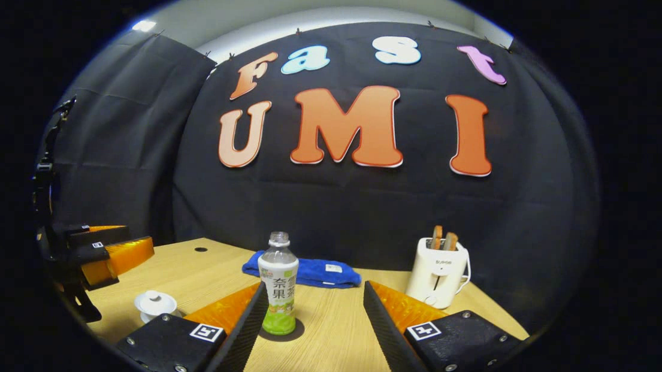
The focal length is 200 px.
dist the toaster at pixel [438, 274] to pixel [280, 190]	54.9 cm.
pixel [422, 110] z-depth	51.8 cm.
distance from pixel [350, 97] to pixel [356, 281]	64.5 cm.
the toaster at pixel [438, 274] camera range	29.2 cm.
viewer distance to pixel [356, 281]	45.1 cm.
